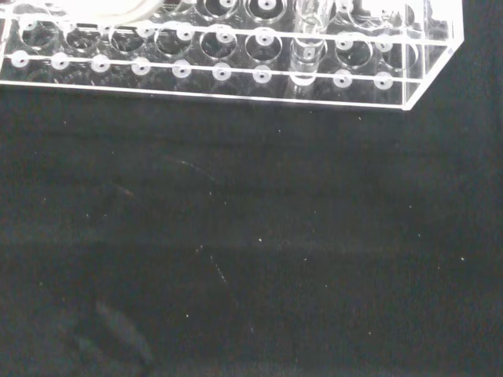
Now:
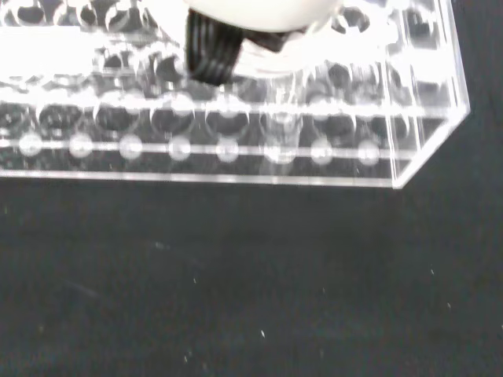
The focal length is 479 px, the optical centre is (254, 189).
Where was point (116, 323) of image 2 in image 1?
[149, 214]
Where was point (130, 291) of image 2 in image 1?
[162, 191]
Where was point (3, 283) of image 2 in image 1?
[63, 174]
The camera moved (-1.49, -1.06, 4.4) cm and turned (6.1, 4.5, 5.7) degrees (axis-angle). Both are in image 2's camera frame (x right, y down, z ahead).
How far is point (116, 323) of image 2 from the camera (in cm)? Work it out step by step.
In image 1: (149, 214)
Lens distortion: small
With the camera's turn undone = (149, 214) rotated by (-6.1, -4.5, -5.7) degrees = (113, 279)
Shift in y = 279 - 323 = -44 px
Pixels from centre = 279 - 189 = 90 px
Depth = (focal length * move down - pixels from centre * move ahead) / shift = (479 * (-1.06) - 90 * 4.4) / (-44) = (-507.74 - 396) / (-44) = -903.74 / (-44) = 20.5 cm
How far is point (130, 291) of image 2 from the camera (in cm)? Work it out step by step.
In image 1: (162, 191)
Lens distortion: small
With the camera's turn undone = (162, 191) rotated by (-6.1, -4.5, -5.7) degrees = (125, 254)
Shift in y = 254 - 291 = -37 px
Pixels from centre = 254 - 189 = 65 px
Depth = (focal length * move down - pixels from centre * move ahead) / shift = (479 * (-1.06) - 65 * 4.4) / (-37) = (-507.74 - 286) / (-37) = -793.74 / (-37) = 21.5 cm
